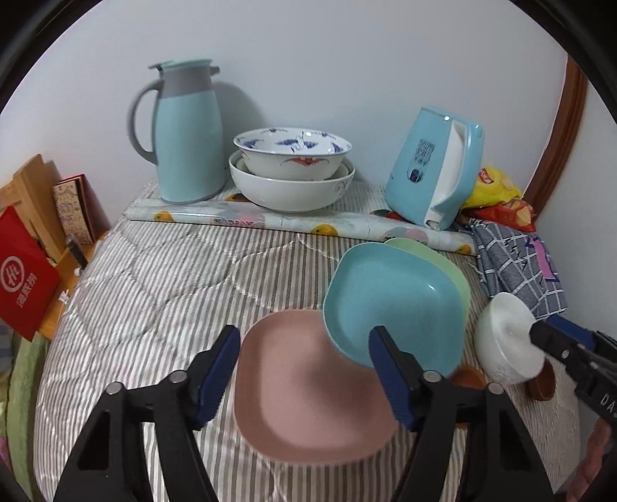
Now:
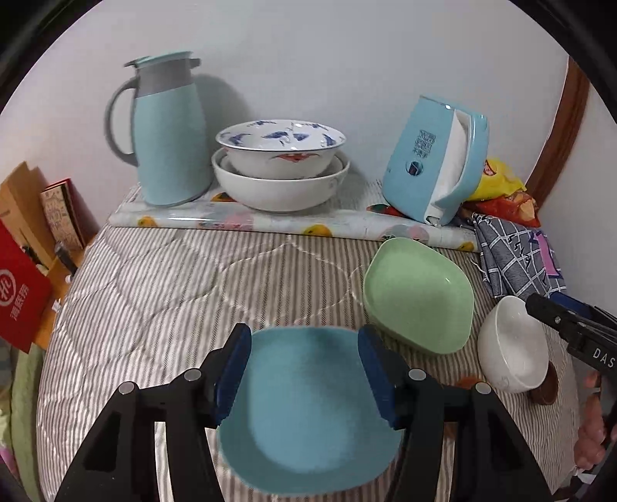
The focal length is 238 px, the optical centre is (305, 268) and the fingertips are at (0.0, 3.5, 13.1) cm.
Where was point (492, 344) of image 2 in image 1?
[488, 336]
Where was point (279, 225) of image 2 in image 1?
[289, 224]
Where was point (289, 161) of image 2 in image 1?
[300, 165]
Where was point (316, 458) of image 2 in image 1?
[319, 434]
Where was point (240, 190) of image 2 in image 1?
[253, 189]
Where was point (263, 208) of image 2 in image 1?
[274, 208]
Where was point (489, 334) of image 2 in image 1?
[485, 327]
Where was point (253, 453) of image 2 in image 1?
[263, 429]
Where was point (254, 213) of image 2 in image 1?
[266, 212]
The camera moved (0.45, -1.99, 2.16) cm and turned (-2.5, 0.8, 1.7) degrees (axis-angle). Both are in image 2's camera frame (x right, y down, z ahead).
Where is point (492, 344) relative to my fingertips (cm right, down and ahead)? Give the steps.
Same point in image 1: (488, 336)
Lens distortion: too large to triangulate
Depth by eye ≈ 18.0 cm
Right of the camera ≈ 19.5 cm
Down from the camera ≈ 7.9 cm
From the fingertips = (right, down, depth) − fingertips = (19.5, 7.9, 18.0) − (0.0, 3.5, 13.1) = (19.5, 4.4, 4.9) cm
Between the fingers? no
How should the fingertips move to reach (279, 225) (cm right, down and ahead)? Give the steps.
Same point in image 1: (289, 224)
Lens distortion: too large to triangulate
Depth by eye ≈ 29.6 cm
Right of the camera = (x − centre x) × depth ÷ focal length = (279 − 305) × 29.6 ÷ 238 = -3.2 cm
Down from the camera = (y − centre y) × depth ÷ focal length = (225 − 268) × 29.6 ÷ 238 = -5.3 cm
From the fingertips = (right, down, depth) − fingertips = (-3.2, -5.3, 29.6) − (0.0, 3.5, 13.1) = (-3.2, -8.8, 16.5) cm
Between the fingers? no
